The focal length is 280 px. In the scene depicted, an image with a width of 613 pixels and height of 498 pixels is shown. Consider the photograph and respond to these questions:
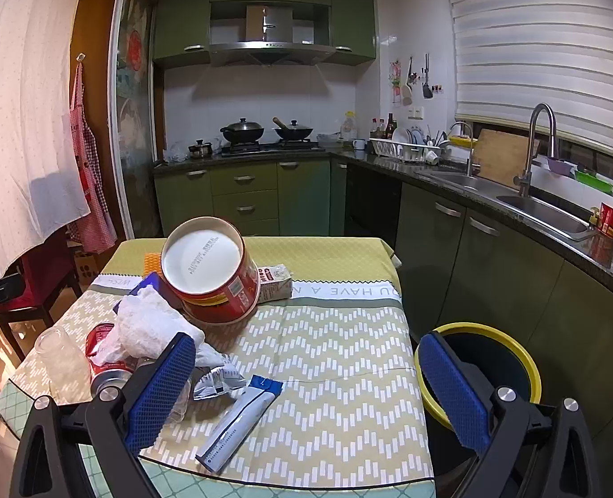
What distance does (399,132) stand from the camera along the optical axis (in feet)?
5.80

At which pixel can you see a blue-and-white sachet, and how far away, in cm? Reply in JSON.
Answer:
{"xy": [239, 417], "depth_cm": 22.0}

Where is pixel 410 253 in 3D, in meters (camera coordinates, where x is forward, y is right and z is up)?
(1.197, 0.476, -0.018)

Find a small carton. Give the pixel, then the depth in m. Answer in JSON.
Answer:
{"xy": [275, 281], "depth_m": 0.428}

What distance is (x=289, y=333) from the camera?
36.1 cm

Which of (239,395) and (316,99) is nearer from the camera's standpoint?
(239,395)

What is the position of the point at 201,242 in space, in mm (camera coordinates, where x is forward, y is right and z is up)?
(330, -132, 9)

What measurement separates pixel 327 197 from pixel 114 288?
1764mm

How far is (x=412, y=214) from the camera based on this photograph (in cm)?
113.7

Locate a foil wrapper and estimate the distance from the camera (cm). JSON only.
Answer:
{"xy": [217, 382], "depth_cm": 24.2}

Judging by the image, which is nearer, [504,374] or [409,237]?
[504,374]

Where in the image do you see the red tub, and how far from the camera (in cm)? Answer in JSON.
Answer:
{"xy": [210, 275], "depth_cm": 31.0}

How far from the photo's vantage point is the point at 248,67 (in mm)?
1934

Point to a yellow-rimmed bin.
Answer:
[483,365]

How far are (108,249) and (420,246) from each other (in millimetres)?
1583

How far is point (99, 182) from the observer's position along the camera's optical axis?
106.8 cm

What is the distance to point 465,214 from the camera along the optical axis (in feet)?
2.73

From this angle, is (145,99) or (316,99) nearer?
(145,99)

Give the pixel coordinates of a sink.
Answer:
(542, 210)

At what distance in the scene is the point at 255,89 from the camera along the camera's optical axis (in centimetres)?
203.7

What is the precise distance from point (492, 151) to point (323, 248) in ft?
4.04

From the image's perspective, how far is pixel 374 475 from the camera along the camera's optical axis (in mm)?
181

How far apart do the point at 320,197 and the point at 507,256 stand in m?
1.52
